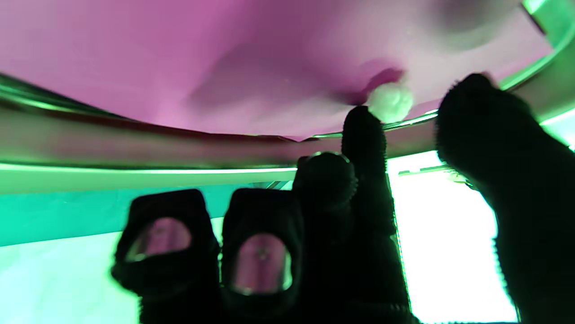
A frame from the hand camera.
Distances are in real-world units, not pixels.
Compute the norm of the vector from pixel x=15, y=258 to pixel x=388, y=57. 49.5 cm
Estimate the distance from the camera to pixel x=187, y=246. 6.0 cm
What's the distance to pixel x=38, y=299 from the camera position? 32.9 cm
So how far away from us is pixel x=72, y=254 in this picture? 36.3 cm
